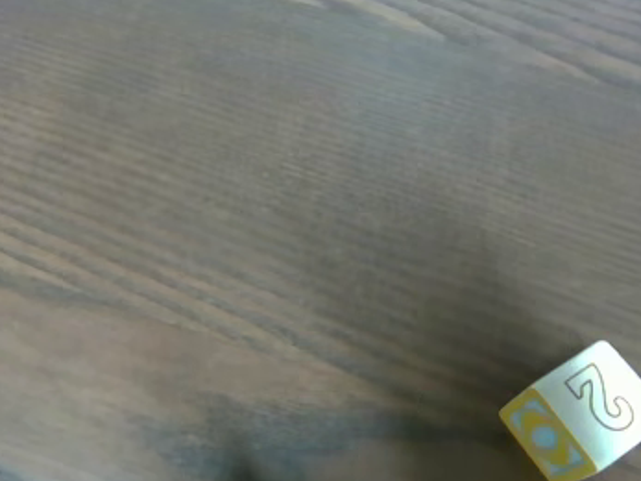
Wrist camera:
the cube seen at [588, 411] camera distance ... 0.171 metres
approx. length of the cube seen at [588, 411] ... 0.040 metres
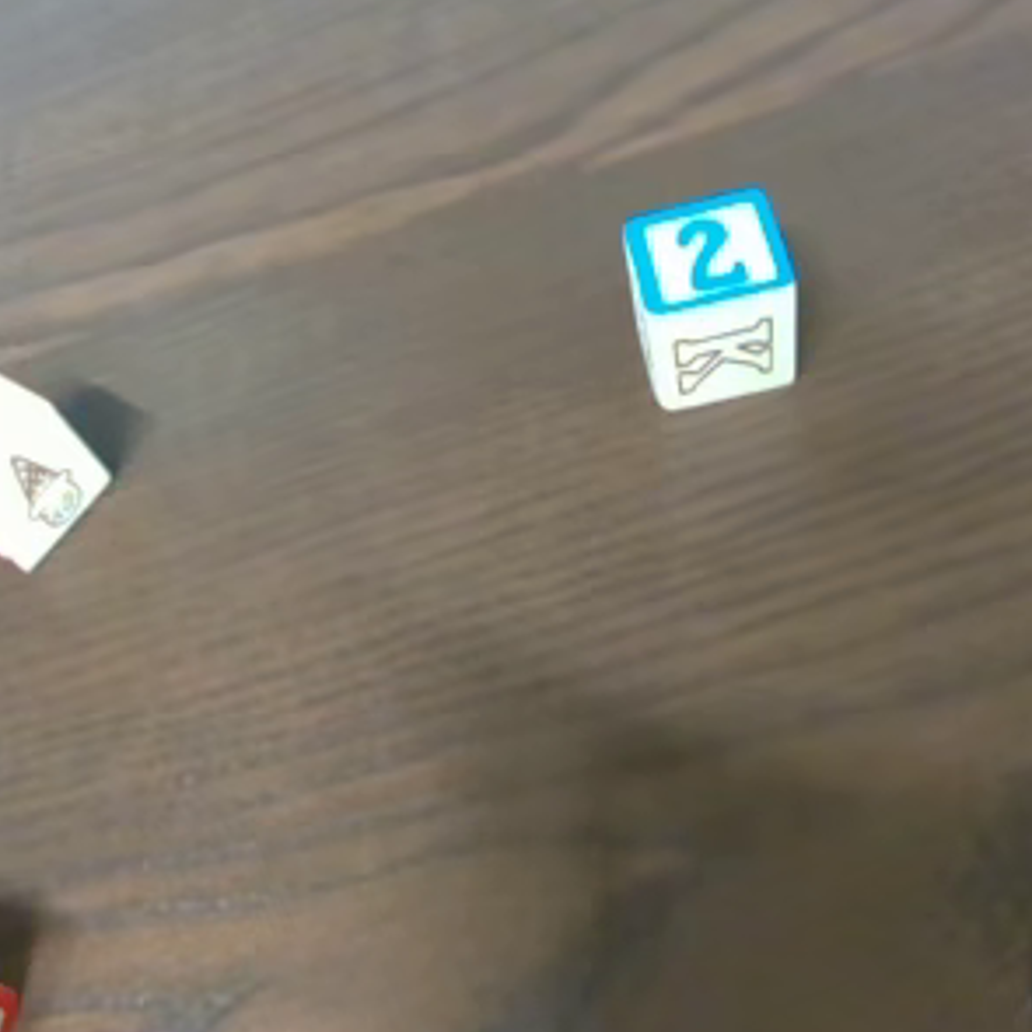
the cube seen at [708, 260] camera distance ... 0.224 metres
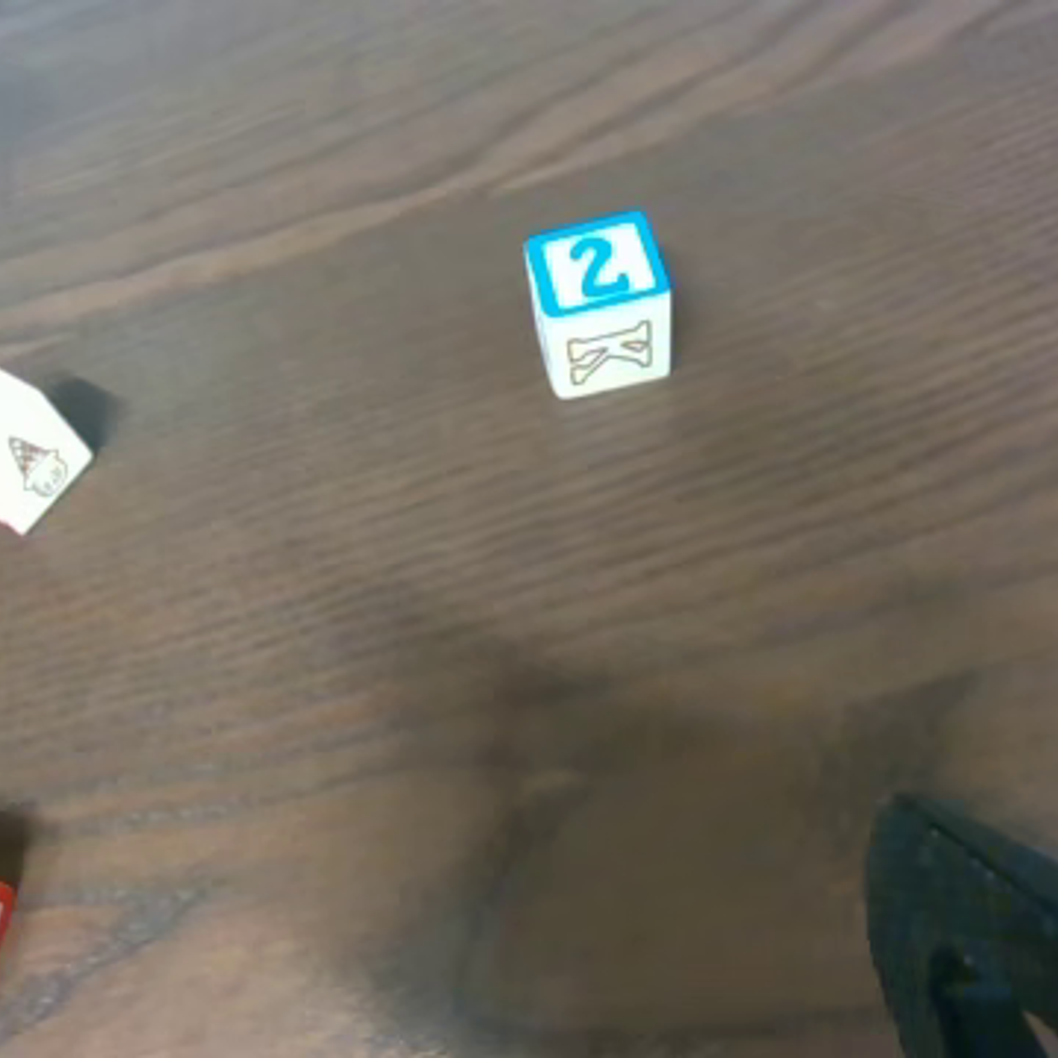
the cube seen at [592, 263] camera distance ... 0.224 metres
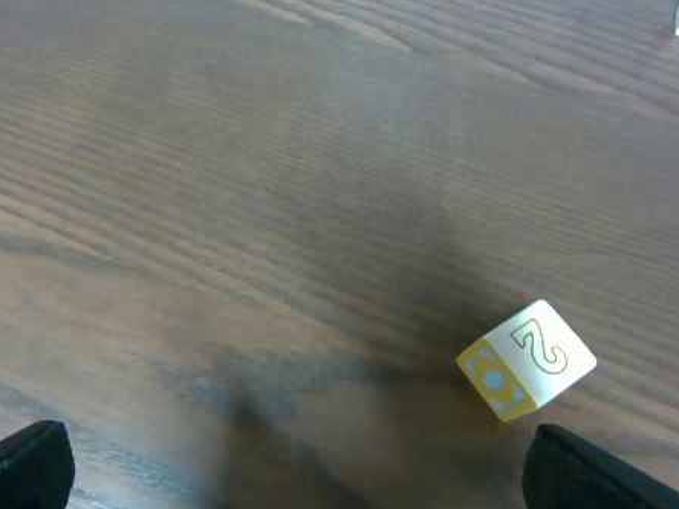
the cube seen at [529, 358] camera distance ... 0.171 metres
